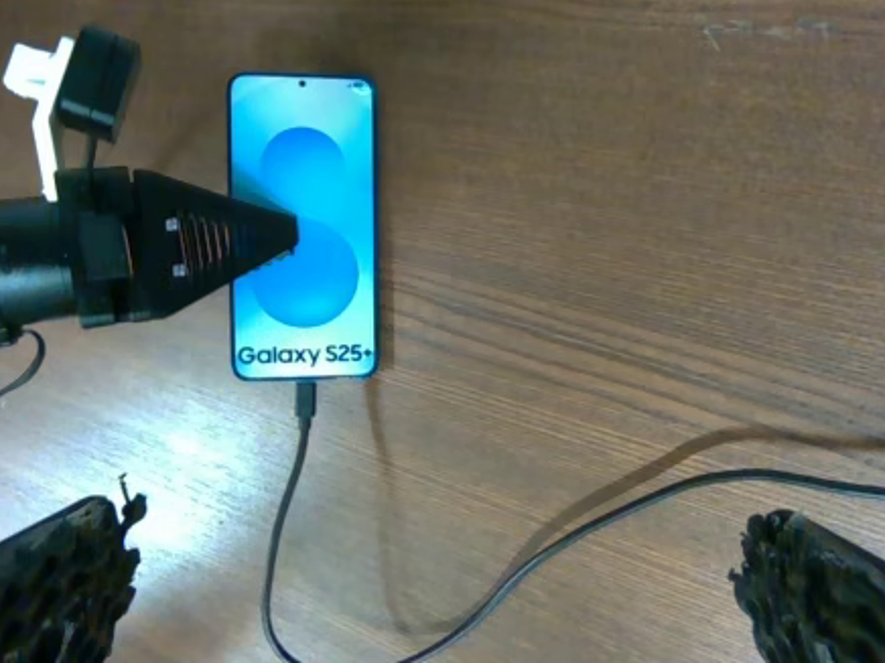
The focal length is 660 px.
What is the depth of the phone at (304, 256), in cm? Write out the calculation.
Physical span ≈ 15.7 cm
Edges: (301, 75), (306, 377)
Span in pixels = √((306 − 301)² + (377 − 75)²) = 302 px
Depth = focal length × physical span ÷ span in pixels = 660 × 15.7 ÷ 302 = 34.3 cm
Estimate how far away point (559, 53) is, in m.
0.310
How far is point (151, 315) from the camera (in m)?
0.294
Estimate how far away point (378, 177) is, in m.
0.353
